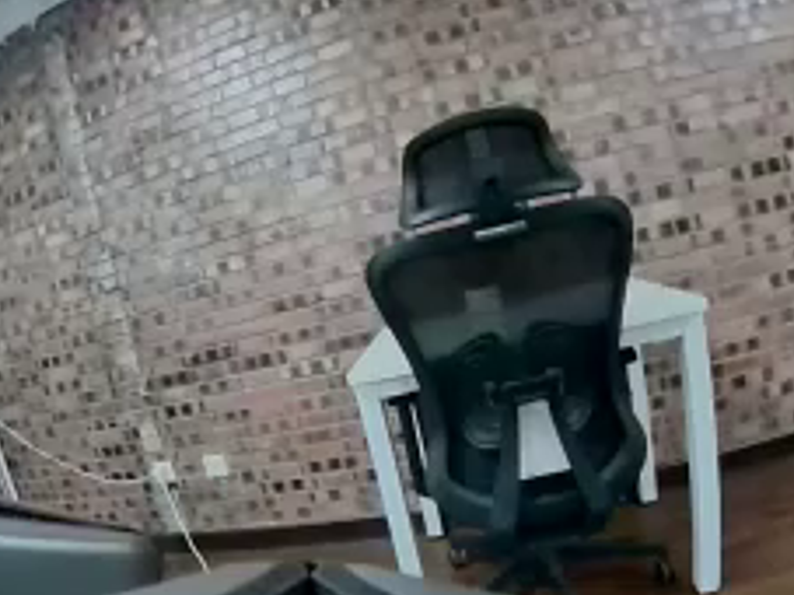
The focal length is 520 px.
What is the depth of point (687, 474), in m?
1.517
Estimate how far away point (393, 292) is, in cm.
100.4
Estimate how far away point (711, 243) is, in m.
1.427
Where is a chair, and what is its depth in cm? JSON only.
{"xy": [512, 351], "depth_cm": 104.4}
